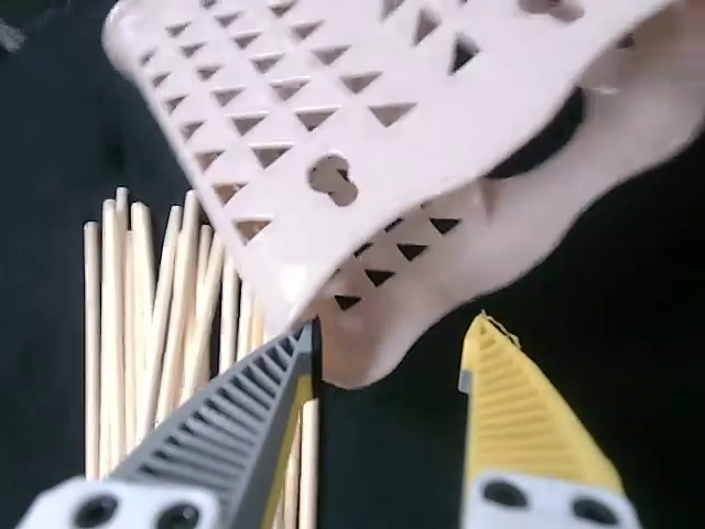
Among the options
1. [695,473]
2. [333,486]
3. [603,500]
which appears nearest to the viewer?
[603,500]

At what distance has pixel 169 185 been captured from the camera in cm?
26.0

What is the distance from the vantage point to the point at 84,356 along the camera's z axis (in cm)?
24.1

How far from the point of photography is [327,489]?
0.176 metres

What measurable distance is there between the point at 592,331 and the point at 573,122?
0.259ft

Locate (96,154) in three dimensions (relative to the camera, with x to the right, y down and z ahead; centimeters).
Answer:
(-14.1, -6.0, 29.2)

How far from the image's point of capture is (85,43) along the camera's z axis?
0.338m

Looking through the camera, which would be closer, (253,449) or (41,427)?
(253,449)

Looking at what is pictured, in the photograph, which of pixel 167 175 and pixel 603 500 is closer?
pixel 603 500

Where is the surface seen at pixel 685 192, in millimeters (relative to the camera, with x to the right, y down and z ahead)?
(114, -22, 166)

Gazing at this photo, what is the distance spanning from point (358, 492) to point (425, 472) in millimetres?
25

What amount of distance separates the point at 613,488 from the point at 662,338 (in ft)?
0.321

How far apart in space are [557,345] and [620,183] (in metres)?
0.061

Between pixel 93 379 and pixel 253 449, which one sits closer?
pixel 253 449

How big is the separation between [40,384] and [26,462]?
0.036 metres

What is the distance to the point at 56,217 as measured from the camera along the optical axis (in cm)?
28.5

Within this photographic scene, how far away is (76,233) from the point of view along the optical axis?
27.4 cm

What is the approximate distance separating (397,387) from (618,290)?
0.080 m

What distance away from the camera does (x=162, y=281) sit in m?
0.234

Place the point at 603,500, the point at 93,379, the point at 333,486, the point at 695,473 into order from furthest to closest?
1. the point at 93,379
2. the point at 333,486
3. the point at 695,473
4. the point at 603,500

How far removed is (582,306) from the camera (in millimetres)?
166

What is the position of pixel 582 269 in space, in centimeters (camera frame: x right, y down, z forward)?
(8.1, 0.4, 17.0)

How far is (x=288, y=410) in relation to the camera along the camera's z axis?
0.102 metres
